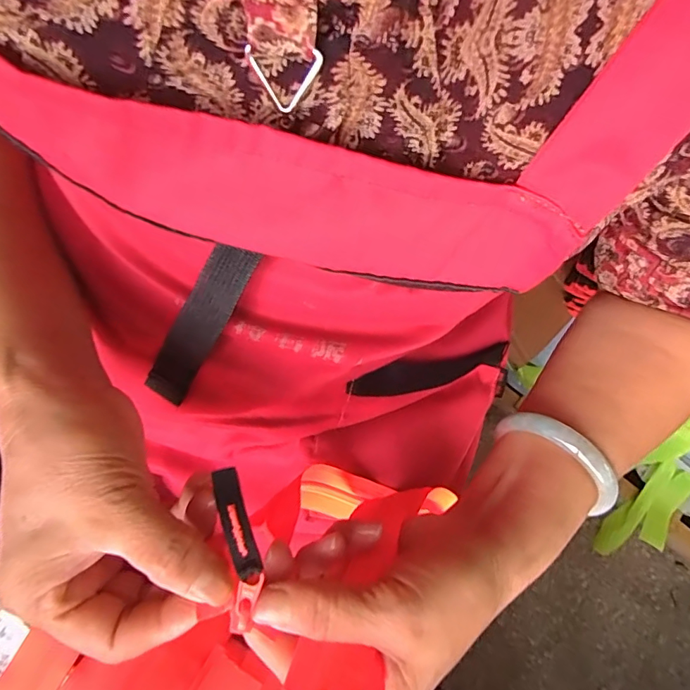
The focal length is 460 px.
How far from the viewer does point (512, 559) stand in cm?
21.0

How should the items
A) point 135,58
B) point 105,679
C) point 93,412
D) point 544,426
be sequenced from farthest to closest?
point 105,679
point 544,426
point 93,412
point 135,58

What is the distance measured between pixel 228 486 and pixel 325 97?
0.529 ft

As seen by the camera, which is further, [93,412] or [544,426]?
[544,426]

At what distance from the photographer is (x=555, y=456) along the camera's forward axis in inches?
9.60

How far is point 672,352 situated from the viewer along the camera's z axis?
0.259 metres

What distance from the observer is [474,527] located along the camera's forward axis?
222mm

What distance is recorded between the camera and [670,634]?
0.975m

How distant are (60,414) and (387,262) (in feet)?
0.482

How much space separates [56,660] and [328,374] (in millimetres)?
242

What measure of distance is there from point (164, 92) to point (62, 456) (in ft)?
0.462

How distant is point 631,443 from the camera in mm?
250

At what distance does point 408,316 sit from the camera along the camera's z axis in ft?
0.862

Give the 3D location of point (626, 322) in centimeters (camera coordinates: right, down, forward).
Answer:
(17.0, -1.3, 27.9)

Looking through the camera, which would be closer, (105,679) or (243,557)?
(243,557)

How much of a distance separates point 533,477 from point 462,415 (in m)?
0.126

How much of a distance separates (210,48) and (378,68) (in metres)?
0.056

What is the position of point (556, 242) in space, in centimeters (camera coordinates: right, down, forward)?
(8.4, -4.0, 18.2)

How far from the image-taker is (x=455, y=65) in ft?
0.494

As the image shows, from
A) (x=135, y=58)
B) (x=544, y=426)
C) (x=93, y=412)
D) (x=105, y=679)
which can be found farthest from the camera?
(x=105, y=679)

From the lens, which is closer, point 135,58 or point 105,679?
point 135,58

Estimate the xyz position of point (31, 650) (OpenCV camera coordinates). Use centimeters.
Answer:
(-19.0, 18.6, 27.9)

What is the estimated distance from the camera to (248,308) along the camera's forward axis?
0.246 metres
